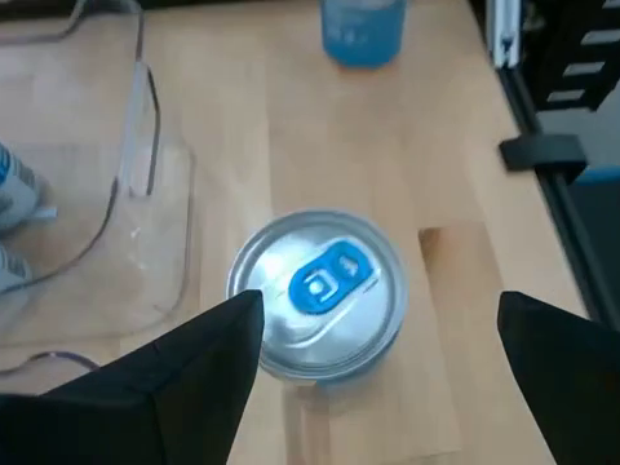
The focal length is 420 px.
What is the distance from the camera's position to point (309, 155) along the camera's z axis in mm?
308

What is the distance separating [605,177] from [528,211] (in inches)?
48.02

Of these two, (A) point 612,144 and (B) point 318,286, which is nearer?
(B) point 318,286

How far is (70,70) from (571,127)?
146.9 cm

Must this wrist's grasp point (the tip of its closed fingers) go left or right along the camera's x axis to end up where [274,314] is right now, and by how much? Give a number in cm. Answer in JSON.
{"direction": "left", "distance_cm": 3.1}

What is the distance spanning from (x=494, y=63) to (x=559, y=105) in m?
0.256

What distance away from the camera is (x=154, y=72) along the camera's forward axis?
0.360m

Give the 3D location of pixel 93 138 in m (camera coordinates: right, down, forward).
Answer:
(-0.163, -0.071, 0.333)

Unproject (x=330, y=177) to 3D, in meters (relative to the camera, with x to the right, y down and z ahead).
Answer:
(0.015, -0.039, 0.297)

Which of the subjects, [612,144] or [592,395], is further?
[612,144]

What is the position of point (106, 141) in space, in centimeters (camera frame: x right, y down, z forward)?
(-15.2, -6.9, 33.1)

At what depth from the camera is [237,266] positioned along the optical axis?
12.9 cm

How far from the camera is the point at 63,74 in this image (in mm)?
369

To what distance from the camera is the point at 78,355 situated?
0.257 metres

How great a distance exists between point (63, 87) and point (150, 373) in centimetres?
37.3

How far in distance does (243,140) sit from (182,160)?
0.152 ft

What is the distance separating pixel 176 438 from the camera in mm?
64

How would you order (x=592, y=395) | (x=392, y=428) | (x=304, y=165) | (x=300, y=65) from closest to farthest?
(x=592, y=395) < (x=392, y=428) < (x=304, y=165) < (x=300, y=65)

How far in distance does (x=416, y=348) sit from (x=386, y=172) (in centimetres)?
12.4

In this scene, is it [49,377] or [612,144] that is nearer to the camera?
[49,377]

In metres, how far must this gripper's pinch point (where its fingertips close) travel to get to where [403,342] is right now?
0.143

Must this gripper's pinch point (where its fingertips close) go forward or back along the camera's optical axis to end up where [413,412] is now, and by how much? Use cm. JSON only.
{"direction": "forward", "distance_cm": 11.4}

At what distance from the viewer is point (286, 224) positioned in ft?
0.435

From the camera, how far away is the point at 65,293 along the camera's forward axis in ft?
0.904

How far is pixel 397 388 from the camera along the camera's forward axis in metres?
0.229

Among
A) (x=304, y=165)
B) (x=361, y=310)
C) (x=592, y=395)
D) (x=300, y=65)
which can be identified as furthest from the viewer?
(x=300, y=65)

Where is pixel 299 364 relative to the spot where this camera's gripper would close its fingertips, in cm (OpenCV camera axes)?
(-2.4, 1.6, 0.6)
